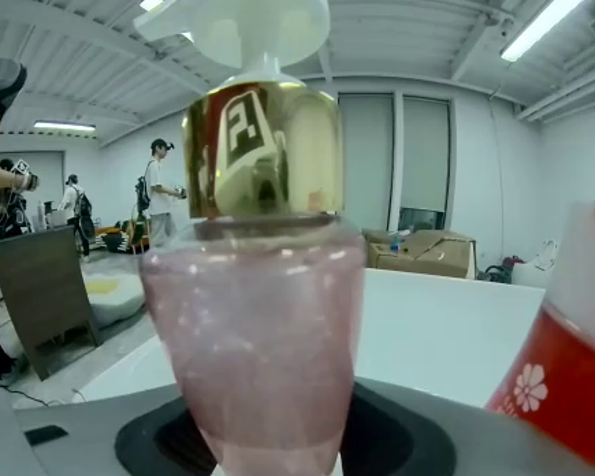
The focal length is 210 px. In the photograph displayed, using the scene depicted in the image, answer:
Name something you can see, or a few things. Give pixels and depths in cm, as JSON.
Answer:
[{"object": "pink pump bottle", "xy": [255, 337], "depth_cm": 5.6}]

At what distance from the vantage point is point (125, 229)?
390.4cm

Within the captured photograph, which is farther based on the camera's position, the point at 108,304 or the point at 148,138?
the point at 148,138

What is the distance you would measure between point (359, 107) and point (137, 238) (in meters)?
4.760

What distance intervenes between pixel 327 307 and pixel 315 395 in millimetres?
32

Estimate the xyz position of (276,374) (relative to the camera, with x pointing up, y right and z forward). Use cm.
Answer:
(-4.2, -0.6, 5.5)

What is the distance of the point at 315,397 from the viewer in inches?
2.21

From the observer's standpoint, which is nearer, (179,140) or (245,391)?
(245,391)

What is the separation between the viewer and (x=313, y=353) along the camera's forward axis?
5.8 centimetres

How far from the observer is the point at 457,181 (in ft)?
8.751

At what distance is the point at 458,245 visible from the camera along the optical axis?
147.2 cm

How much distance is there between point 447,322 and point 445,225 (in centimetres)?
312.6

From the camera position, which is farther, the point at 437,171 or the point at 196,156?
the point at 437,171

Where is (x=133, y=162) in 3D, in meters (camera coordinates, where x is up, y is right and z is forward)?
(2.042, -3.978, 4.218)

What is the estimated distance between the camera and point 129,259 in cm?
319.0

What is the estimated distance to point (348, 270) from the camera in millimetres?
64

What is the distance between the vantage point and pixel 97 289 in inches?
47.58

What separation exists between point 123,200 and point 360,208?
5.646 metres
